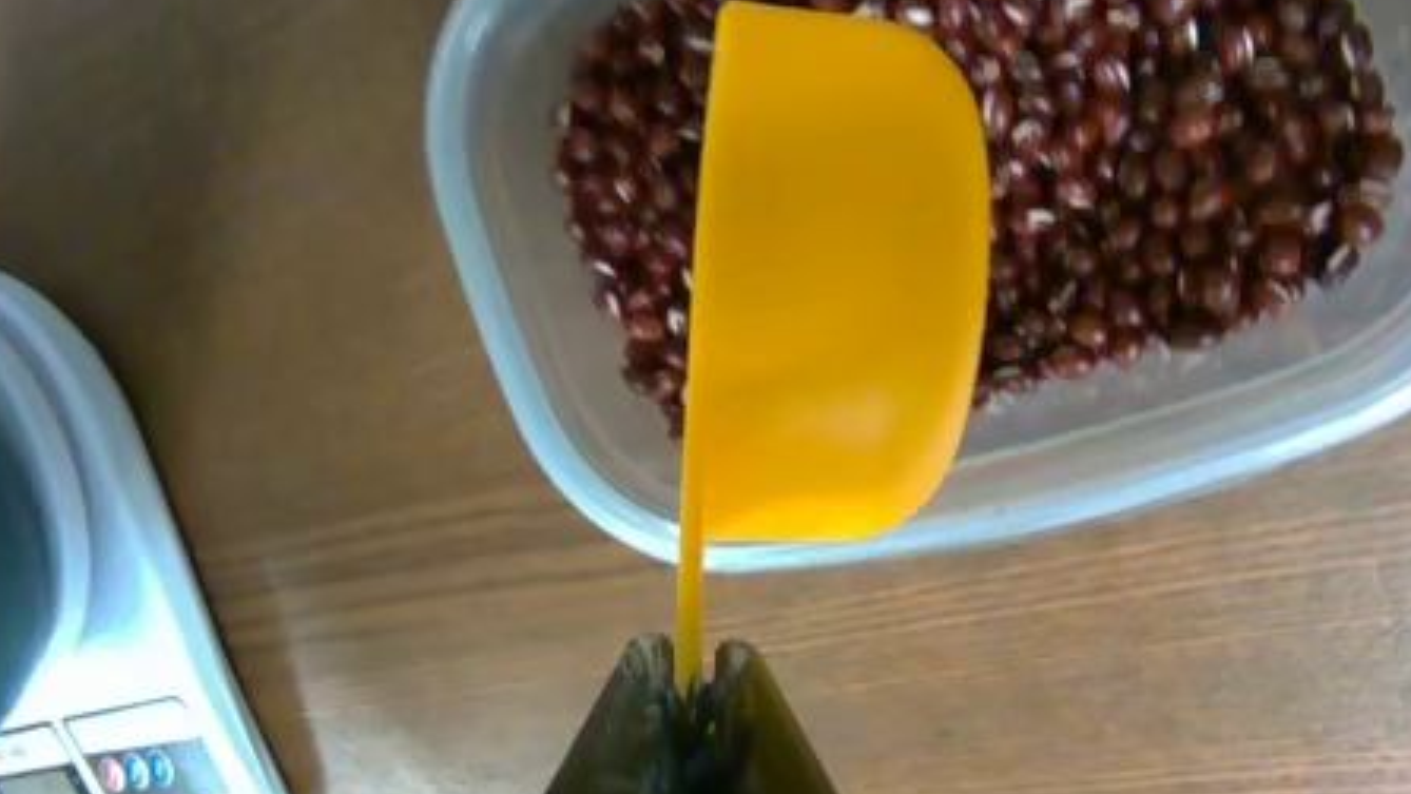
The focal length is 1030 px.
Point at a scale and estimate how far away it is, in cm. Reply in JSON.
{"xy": [121, 776], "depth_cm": 35.0}
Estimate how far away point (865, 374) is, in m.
0.102
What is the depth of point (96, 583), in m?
0.328
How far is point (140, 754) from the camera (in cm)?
34.2
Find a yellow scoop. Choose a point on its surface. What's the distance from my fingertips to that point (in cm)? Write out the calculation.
Where the fingertips would meet: pixel (704, 691), depth ~ 9.5 cm
Yellow scoop: pixel (846, 169), depth ~ 10.3 cm
Ahead = object depth - fingertip depth = 10.3 - 9.5 = 0.8 cm
Right of the fingertips ~ 1.4 cm
Down from the fingertips ~ -4.9 cm
Total distance = sqrt(ahead**2 + right**2 + down**2) = sqrt(0.8**2 + 1.4**2 + (-4.9)**2) = 5.2 cm
